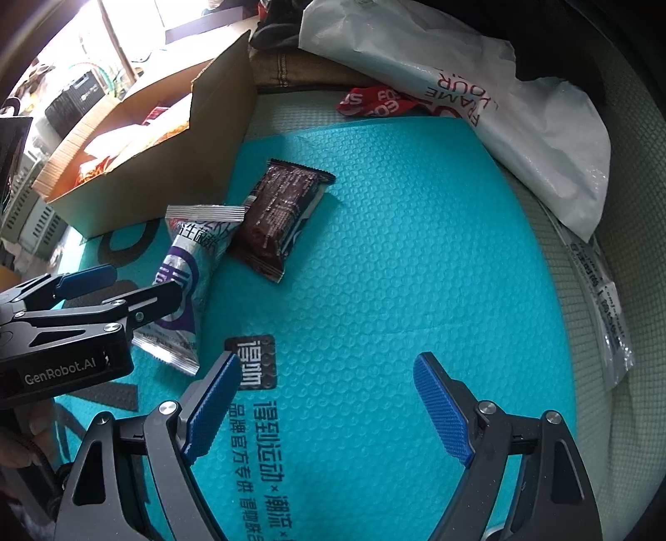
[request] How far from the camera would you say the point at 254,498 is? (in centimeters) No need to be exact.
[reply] Close to 13 centimeters.
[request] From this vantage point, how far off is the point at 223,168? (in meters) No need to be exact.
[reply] I'd say 0.21 meters.
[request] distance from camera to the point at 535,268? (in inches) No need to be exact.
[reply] It's about 7 inches away.
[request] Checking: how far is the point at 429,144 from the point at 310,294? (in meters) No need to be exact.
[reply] roughly 0.20 meters
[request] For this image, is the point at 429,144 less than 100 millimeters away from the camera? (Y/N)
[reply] N.
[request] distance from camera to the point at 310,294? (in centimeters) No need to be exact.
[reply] I'd say 18 centimeters.
